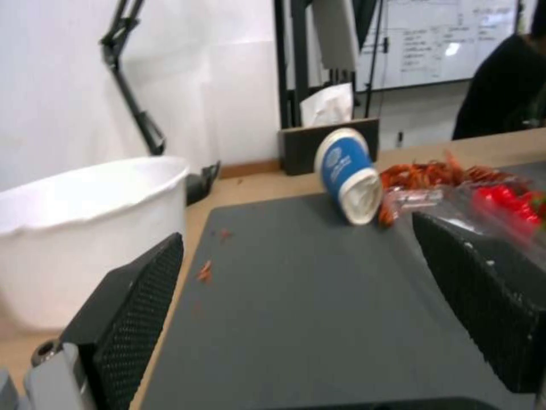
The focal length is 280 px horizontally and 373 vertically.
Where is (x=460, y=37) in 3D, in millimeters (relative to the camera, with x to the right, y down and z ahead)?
(1709, -1153, 2468)

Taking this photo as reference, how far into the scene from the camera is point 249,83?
2.157 feet

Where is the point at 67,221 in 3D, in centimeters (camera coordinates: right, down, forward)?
(-17.6, 0.9, 23.5)

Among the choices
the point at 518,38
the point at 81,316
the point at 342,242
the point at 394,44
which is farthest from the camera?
the point at 394,44

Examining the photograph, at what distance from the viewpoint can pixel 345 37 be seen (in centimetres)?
121.2

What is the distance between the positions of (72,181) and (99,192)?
0.036 metres

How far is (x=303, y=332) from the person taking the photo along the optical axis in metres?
0.240

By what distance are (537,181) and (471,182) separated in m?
0.150

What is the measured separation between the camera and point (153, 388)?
8.34 inches

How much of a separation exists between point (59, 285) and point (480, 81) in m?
2.128

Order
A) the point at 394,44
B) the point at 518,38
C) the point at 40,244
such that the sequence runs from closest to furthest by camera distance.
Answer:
1. the point at 40,244
2. the point at 518,38
3. the point at 394,44

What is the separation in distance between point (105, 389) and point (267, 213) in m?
0.405

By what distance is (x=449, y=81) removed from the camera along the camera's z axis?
256.9 cm

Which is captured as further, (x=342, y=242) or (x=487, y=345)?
(x=342, y=242)

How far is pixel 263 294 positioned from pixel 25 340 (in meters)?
0.244

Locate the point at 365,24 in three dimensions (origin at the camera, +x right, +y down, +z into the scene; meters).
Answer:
(0.424, -0.623, 1.245)

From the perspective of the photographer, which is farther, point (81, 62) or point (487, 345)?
point (81, 62)

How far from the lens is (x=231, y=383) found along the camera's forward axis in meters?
0.207

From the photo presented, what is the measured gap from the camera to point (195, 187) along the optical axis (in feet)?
1.882

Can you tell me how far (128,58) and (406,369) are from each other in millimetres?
738

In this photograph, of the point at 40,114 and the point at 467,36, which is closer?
the point at 40,114

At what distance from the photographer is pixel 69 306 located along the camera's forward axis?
0.271m

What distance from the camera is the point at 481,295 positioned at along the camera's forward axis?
0.264ft
